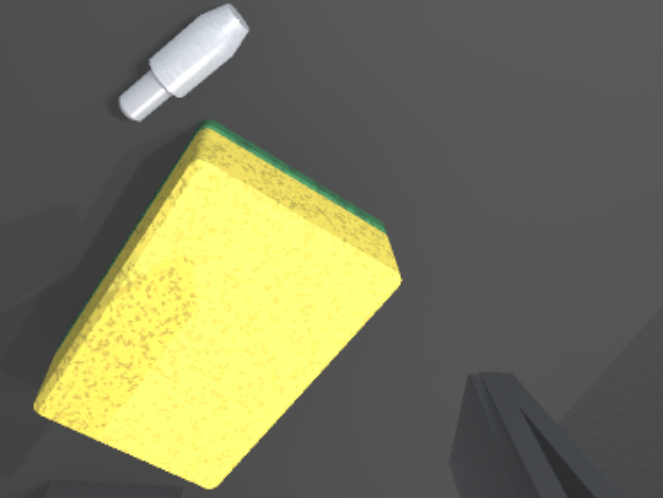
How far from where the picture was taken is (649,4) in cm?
17.0

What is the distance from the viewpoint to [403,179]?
7.43 inches

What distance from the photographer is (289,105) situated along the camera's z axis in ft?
0.57

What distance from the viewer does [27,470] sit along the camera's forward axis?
237 mm

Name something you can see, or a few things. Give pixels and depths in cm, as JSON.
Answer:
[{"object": "sponge", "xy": [217, 309], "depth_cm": 16.9}, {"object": "plug", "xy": [187, 61], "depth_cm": 15.3}]

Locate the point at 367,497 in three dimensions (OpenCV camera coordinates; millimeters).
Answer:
(13, 94, 257)

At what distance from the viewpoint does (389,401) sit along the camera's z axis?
23.3 cm

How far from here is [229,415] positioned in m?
0.19

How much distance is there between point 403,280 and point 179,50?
0.322ft

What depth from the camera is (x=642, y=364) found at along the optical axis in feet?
3.70

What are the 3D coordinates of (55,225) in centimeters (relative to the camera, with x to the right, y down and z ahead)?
(-8.2, -0.7, 18.6)

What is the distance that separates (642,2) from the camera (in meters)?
0.17
